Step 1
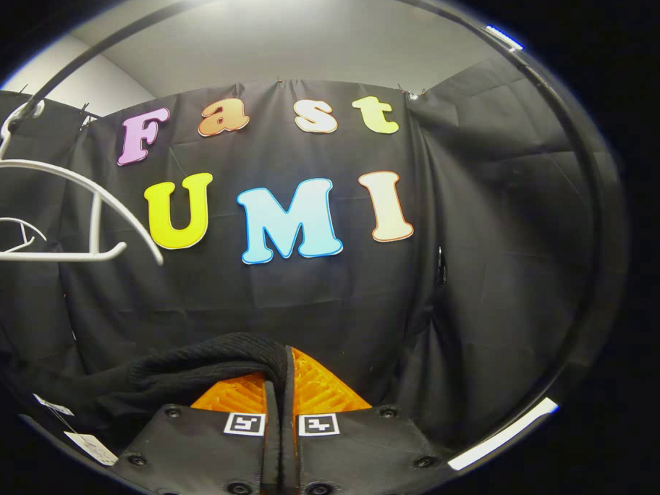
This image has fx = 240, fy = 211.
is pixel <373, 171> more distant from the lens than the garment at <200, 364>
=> yes
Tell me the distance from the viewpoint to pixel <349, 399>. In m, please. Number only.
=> 0.078
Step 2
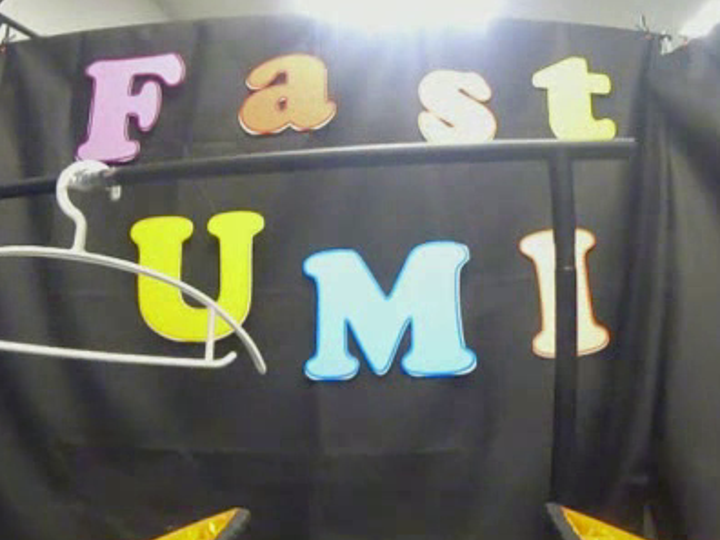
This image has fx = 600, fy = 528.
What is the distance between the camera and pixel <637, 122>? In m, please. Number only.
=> 1.244
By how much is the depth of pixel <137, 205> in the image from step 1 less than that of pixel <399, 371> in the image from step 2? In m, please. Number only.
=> 0.489
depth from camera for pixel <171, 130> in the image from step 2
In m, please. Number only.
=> 1.283
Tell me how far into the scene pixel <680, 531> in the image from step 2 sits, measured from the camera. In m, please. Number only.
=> 0.880
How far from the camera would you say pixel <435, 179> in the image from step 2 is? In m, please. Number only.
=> 1.240
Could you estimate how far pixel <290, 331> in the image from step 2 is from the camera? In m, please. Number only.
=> 1.173
